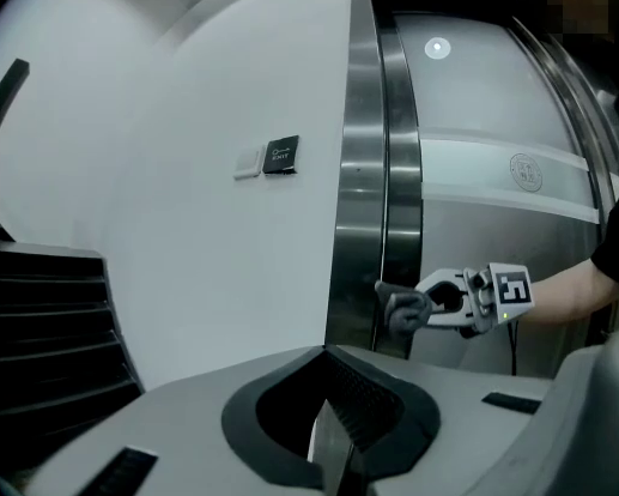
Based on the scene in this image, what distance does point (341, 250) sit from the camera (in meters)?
0.289

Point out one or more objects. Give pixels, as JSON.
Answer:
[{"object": "round emblem", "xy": [527, 170]}, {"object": "pale horizontal band", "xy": [469, 163]}, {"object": "curved grey metallic panel", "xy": [481, 79]}]

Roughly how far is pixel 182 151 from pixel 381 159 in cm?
79.0

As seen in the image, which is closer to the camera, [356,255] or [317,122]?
[356,255]

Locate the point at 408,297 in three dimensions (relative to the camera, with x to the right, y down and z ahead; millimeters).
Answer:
(128, 65, 208)

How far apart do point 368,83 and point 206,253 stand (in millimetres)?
577

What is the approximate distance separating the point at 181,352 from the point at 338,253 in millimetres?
657

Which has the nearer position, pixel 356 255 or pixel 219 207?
pixel 356 255

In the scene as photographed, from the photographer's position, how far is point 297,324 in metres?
0.338

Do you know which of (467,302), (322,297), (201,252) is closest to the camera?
(467,302)

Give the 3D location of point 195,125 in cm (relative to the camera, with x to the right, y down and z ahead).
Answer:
(-49.0, -51.4, 62.0)

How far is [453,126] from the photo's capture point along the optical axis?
0.365m

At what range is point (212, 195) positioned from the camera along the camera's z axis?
0.492m

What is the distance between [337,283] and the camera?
0.288 metres

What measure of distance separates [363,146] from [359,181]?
0.069 meters

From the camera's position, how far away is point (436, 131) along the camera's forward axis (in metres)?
0.386

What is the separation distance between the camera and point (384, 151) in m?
0.272

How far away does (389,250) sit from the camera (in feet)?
0.930
